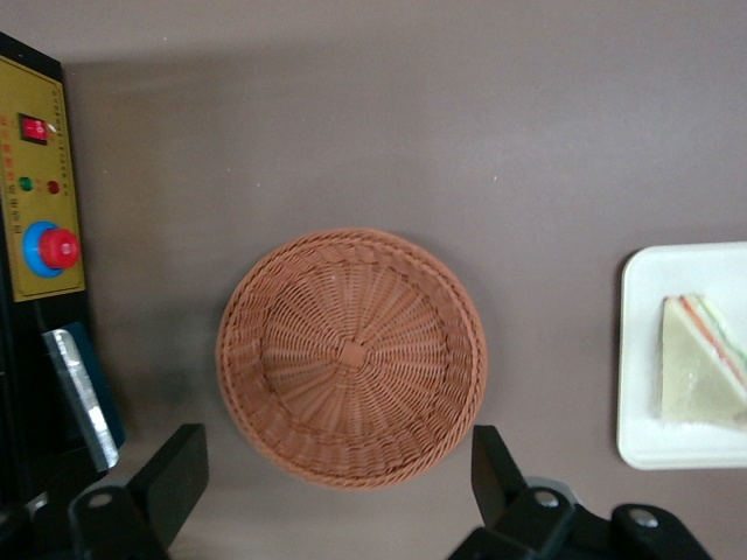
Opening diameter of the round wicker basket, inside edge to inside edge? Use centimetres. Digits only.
27.3
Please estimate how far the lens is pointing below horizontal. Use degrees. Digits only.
81
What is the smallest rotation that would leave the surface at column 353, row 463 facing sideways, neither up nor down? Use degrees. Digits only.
41
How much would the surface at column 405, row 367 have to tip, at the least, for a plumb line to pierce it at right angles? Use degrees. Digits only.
1
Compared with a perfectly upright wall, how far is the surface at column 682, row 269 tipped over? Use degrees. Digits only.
90
